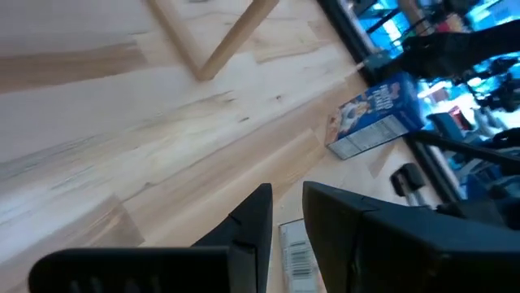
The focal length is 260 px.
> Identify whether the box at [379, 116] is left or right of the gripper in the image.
right
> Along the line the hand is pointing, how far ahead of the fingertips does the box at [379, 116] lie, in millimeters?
228
